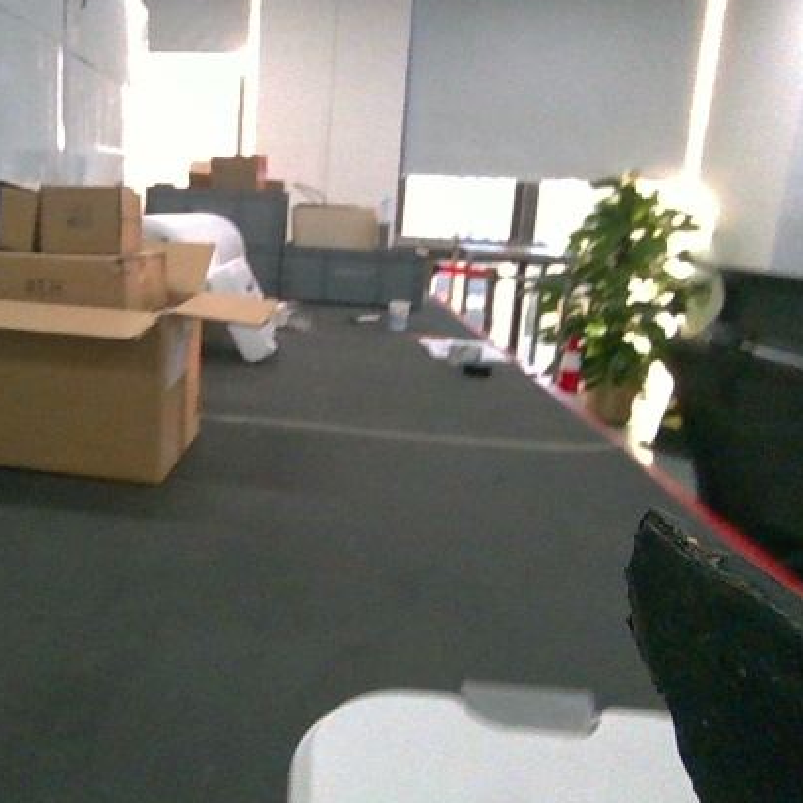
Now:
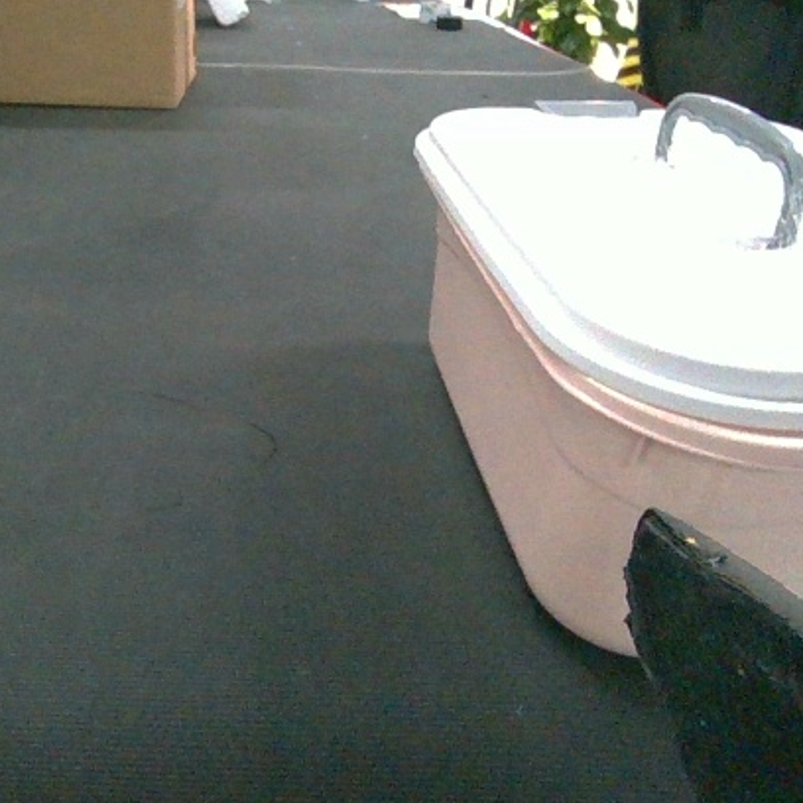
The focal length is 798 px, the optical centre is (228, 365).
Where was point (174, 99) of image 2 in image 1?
[159, 474]
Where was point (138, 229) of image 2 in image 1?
[49, 688]
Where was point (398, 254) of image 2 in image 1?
hidden
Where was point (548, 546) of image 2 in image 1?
out of view
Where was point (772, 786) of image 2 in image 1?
on the gripper
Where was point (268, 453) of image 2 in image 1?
out of view
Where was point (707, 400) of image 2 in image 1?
out of view
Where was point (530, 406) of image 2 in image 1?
out of view
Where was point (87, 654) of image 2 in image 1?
out of view
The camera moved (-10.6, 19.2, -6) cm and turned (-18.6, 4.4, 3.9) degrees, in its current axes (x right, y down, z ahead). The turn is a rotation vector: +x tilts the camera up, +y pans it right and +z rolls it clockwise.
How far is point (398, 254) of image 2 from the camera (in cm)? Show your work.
Same point in image 1: hidden, so can't triangulate
Depth ≈ 72.6 cm
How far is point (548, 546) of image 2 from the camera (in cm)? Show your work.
Same point in image 1: out of view, so can't triangulate
Depth ≈ 34.0 cm
